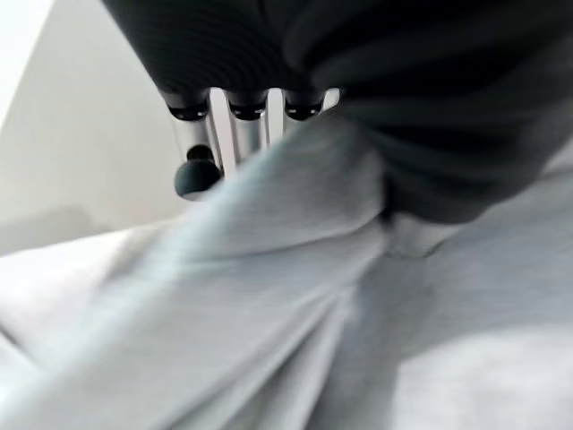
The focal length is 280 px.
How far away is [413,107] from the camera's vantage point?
0.047 m

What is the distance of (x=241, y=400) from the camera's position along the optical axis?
2.86 inches

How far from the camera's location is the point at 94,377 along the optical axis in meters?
0.060

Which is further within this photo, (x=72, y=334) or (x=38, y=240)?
(x=38, y=240)

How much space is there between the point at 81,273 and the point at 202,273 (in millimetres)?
76

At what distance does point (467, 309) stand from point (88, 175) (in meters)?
0.166

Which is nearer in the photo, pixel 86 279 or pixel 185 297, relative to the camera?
pixel 185 297

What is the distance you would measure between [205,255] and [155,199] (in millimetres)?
84

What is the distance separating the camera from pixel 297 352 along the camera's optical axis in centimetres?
7.8

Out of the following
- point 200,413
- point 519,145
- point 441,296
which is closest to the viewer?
point 519,145

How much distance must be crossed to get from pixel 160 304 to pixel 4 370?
2.47 inches

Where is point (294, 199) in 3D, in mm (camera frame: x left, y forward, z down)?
(0, 64, -7)

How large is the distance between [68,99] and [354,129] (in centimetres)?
14.4

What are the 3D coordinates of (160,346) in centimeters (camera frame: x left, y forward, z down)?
(3.0, 6.4, 2.6)

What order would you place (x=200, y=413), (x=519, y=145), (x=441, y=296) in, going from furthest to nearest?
1. (x=441, y=296)
2. (x=200, y=413)
3. (x=519, y=145)

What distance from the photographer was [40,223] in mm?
130

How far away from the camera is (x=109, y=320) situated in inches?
2.52

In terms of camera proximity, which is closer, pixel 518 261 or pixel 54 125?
pixel 518 261

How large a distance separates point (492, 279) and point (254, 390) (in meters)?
0.086

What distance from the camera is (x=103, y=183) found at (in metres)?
0.131

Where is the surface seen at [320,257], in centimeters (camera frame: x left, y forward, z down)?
(-0.7, 6.9, 0.7)

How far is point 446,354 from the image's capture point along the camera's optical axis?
0.283 ft

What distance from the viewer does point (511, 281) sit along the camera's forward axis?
0.093 metres
